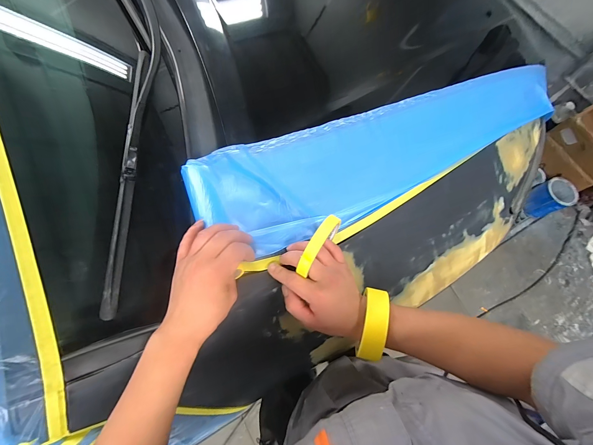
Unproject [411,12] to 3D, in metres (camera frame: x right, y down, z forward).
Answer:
(0.691, -1.260, 1.587)

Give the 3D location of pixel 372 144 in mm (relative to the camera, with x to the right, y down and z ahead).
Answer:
(140, -145, 487)

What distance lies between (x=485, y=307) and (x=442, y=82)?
1.142 m

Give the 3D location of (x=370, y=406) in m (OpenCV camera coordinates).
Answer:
(0.084, 0.208, 0.298)

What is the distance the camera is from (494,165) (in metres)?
0.572

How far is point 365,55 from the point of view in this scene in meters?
2.076

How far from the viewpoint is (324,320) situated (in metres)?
0.338

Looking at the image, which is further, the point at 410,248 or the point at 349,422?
the point at 410,248

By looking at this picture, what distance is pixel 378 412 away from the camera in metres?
0.285

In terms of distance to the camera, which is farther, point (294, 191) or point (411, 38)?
point (411, 38)

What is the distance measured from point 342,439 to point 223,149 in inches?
15.69

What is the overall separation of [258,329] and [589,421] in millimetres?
353

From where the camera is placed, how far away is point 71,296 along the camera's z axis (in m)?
0.336

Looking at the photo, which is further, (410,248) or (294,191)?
(410,248)

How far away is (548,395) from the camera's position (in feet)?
0.853

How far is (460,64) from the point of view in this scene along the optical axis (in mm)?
1162

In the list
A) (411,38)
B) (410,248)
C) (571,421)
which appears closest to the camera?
(571,421)

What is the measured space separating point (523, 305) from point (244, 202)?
1642mm

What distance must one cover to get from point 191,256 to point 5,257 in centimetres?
20.3

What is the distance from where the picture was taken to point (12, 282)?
293 mm

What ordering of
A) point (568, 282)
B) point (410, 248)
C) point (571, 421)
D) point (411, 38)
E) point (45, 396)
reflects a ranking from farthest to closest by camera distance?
point (411, 38) > point (568, 282) > point (410, 248) > point (45, 396) > point (571, 421)

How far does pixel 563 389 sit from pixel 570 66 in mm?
1660

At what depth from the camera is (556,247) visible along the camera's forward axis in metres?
1.379
